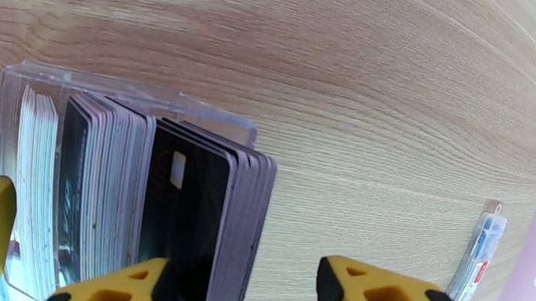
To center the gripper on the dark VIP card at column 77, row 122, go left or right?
Left
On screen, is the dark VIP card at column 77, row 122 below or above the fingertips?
Above
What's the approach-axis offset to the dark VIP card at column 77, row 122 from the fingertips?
0.9 in
